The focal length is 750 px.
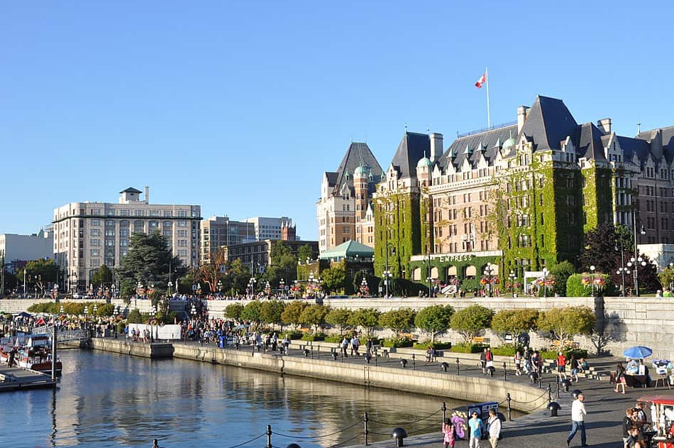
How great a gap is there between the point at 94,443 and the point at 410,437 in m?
18.1

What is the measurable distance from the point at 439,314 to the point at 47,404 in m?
33.0

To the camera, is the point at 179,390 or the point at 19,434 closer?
the point at 19,434

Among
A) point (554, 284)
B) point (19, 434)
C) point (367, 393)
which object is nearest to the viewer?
point (19, 434)

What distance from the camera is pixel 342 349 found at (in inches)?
2713

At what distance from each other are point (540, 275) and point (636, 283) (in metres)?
13.3

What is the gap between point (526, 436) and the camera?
31.0m

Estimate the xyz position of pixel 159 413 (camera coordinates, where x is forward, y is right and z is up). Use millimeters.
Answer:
(49908, -11918, -12707)

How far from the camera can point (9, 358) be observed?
7664 centimetres

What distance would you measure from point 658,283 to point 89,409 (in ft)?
177

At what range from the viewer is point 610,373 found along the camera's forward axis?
4723 centimetres

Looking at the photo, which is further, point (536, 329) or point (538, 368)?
point (536, 329)

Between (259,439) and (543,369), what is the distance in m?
21.7

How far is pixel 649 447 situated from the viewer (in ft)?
80.4

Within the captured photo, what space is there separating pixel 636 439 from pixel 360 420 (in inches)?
933

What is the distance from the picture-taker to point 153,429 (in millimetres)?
43920

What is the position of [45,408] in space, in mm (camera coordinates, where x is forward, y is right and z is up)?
(52544, -20590, -13046)

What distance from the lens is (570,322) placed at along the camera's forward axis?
56.0 metres

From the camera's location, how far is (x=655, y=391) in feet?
133

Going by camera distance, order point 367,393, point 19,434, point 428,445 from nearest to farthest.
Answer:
1. point 428,445
2. point 19,434
3. point 367,393

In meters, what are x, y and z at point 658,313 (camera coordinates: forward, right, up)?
(53.32, 22.89, -6.37)

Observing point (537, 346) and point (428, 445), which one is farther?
point (537, 346)

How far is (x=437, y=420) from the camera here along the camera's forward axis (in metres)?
43.6
